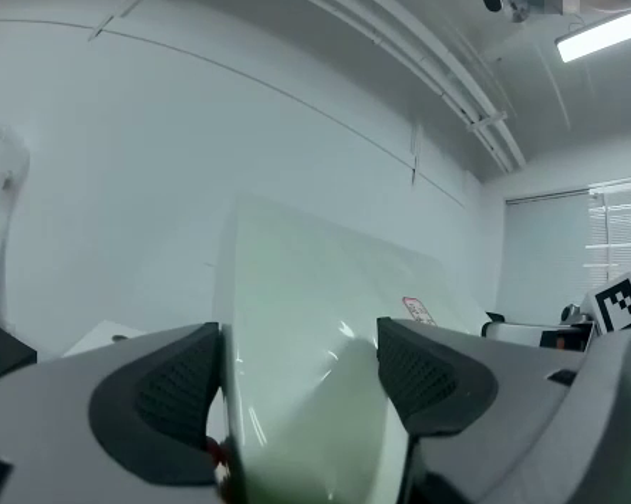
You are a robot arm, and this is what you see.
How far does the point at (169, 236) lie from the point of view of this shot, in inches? approx. 34.9 inches
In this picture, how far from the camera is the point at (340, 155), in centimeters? approx. 129.6 centimeters
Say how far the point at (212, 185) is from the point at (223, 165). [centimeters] approx. 12.2 centimeters
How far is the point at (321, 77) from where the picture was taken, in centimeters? approx. 120.6 centimeters
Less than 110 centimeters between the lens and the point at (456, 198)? nope
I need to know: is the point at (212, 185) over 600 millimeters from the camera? yep
